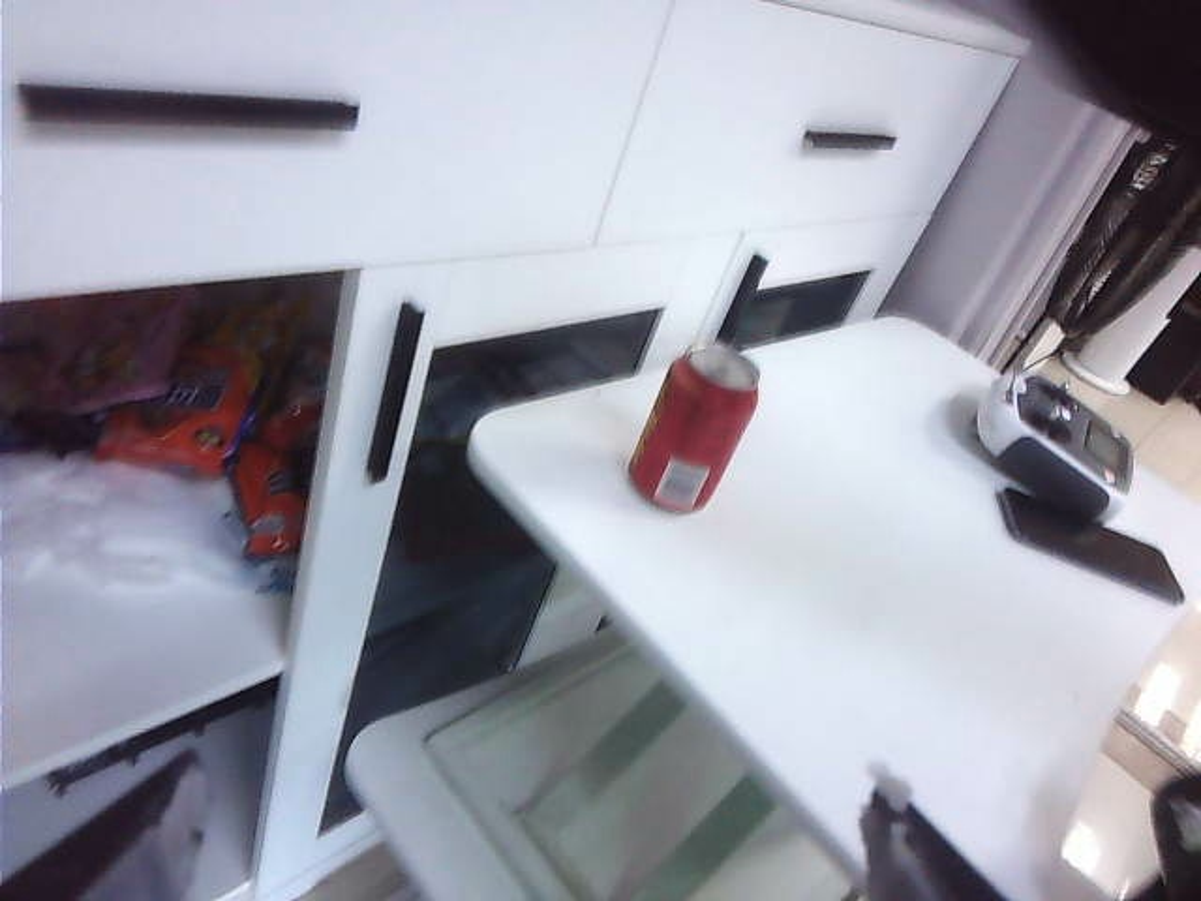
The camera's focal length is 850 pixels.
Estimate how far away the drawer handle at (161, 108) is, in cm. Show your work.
Real span ~ 14.7 cm
Endpoints: (22, 101), (357, 120)
Span in pixels = sqrt((357 - 22)**2 + (120 - 101)**2) = 336 px
Depth = focal length * real span / span in pixels = 850 * 14.7 / 336 = 37.2 cm
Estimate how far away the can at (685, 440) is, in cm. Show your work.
Real span ~ 11.7 cm
Endpoints: (655, 501), (731, 350)
Span in pixels = sqrt((731 - 655)**2 + (501 - 350)**2) = 169 px
Depth = focal length * real span / span in pixels = 850 * 11.7 / 169 = 58.8 cm
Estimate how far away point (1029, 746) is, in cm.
54.0
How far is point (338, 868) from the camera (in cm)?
107.8
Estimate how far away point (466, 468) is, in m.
0.750
